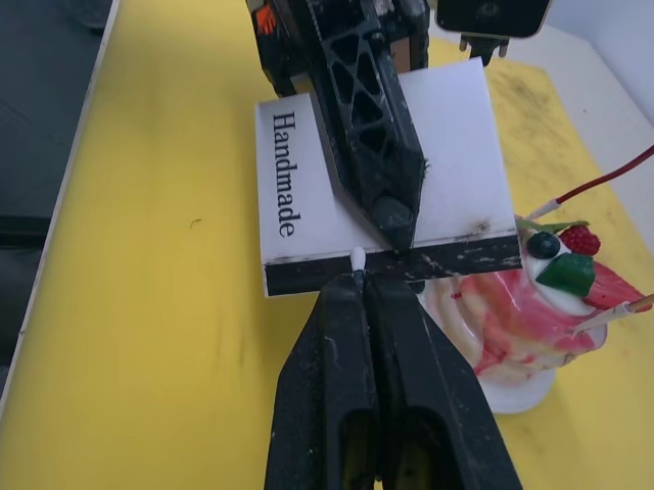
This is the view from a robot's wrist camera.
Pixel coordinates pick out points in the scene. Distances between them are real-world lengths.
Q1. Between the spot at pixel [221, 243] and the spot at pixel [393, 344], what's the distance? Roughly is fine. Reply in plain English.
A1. Just about 173 mm.

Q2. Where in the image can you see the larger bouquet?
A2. This photo doesn't show any larger bouquet.

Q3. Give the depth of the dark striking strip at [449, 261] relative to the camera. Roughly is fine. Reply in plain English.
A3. About 125 mm from the camera.

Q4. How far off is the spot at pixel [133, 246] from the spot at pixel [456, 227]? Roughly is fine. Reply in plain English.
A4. Roughly 162 mm.

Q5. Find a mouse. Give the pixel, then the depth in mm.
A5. I don't see a mouse.

